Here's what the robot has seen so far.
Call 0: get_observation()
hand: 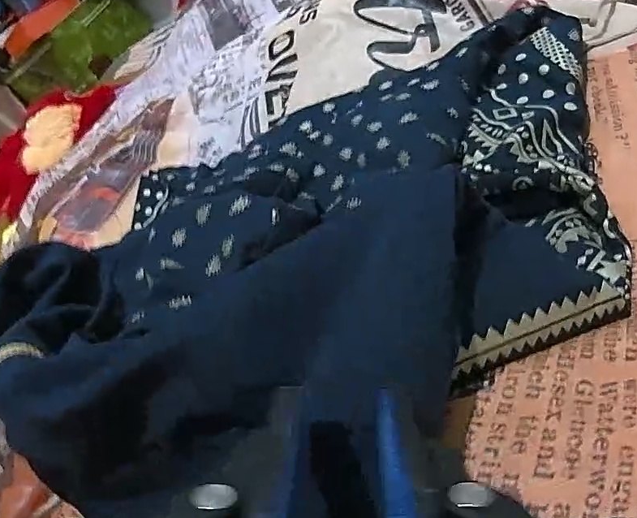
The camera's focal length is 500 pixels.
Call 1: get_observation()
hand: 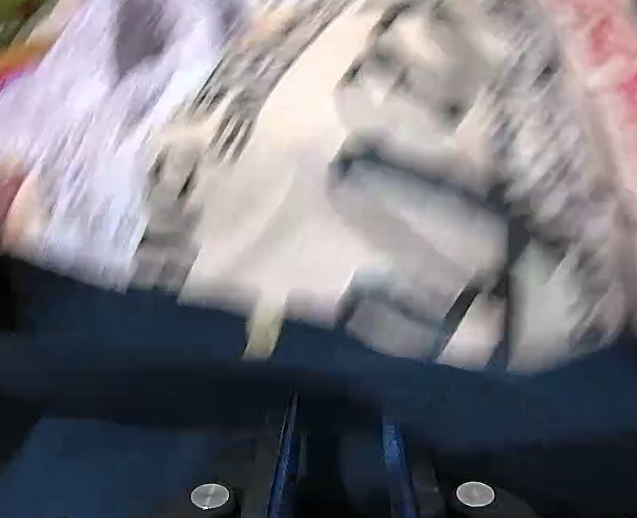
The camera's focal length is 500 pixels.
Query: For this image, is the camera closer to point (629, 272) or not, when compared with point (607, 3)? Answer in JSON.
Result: {"value": true}
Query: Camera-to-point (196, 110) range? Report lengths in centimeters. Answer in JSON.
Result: {"value_cm": 24.2}
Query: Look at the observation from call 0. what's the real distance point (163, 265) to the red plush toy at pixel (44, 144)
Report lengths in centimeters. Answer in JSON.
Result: {"value_cm": 65.5}
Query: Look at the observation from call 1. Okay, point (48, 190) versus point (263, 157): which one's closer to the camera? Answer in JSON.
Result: {"value": "point (263, 157)"}
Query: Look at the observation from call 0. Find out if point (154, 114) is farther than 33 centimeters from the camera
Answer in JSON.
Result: {"value": true}
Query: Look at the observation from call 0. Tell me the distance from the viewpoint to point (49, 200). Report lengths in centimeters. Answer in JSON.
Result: {"value_cm": 54.7}
